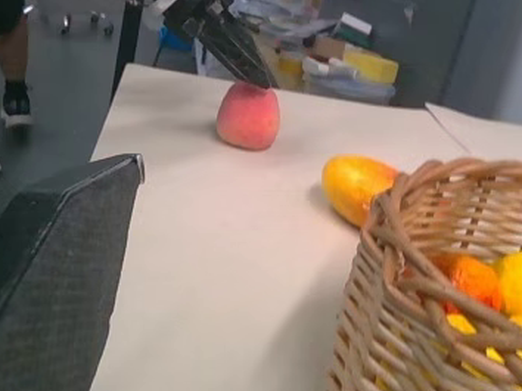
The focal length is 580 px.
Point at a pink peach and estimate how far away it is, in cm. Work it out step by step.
Pixel: (248, 114)
Endpoints: (220, 109), (279, 125)
Apparent span = √((279 - 220)² + (125 - 109)²) = 61 px
Physical span ≈ 5.4 cm
Depth = focal length × physical span / apparent span = 580 × 5.4 / 61 = 51.3 cm
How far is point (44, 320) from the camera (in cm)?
6.4
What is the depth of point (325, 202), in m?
0.460
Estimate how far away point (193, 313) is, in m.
0.304
